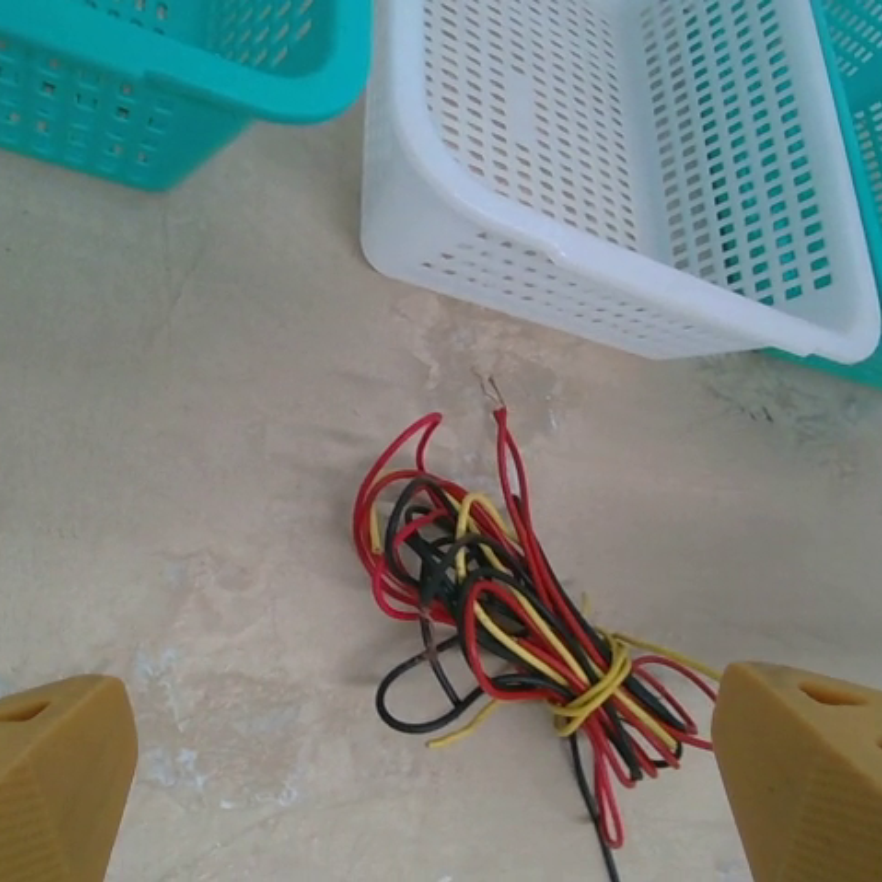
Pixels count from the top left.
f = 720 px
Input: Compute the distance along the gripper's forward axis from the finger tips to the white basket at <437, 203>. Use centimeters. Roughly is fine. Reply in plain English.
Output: Something like 17 cm.
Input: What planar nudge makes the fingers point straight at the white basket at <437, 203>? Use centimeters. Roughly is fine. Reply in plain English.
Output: Shift 1 cm right and 4 cm up.
